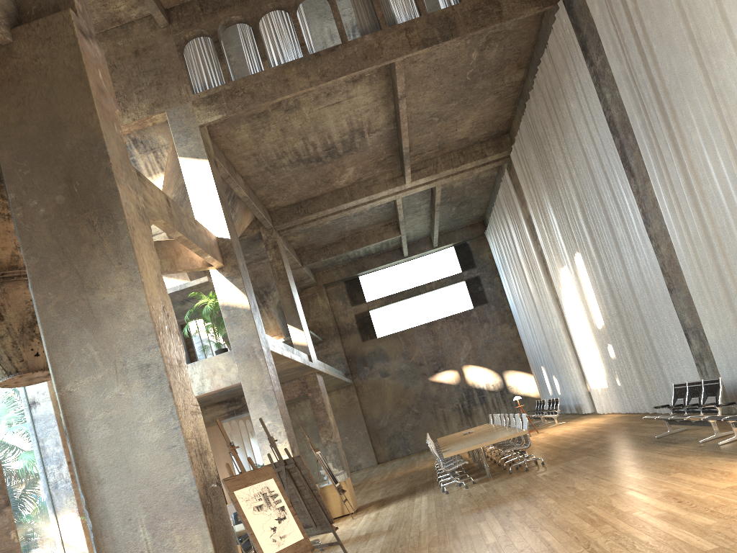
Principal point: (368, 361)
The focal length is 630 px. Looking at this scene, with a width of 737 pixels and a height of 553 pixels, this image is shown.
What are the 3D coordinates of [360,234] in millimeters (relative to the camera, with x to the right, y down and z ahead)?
(-339, -5232, 25928)

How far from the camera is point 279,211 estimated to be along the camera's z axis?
2072 cm

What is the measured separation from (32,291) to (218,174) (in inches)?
333

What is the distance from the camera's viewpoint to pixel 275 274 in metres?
20.6

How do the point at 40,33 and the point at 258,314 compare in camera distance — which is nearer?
the point at 40,33

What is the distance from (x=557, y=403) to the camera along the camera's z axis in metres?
20.7

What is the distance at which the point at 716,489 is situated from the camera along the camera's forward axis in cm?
636

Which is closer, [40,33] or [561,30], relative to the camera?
[40,33]

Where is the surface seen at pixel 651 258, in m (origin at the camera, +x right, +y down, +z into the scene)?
(5.46, -2.00, 12.19)

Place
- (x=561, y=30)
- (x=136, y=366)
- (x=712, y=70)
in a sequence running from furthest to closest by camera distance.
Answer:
(x=561, y=30) → (x=712, y=70) → (x=136, y=366)

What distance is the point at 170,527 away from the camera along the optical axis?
583 cm

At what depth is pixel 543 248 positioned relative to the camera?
19731mm

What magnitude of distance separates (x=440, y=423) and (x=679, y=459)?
67.5 feet

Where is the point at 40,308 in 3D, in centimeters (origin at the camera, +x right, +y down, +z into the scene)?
(-317, -52, 612)

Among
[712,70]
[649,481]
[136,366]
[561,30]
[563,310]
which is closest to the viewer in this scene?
[136,366]

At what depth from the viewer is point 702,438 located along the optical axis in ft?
31.6

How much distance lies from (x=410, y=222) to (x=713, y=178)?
58.0 ft

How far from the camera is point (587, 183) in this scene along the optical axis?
1433cm

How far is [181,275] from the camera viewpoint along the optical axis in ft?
51.7

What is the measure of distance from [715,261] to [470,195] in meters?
16.2

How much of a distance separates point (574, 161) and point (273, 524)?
12.0 metres

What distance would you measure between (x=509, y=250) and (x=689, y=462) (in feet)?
57.7

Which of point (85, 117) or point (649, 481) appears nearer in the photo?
point (85, 117)
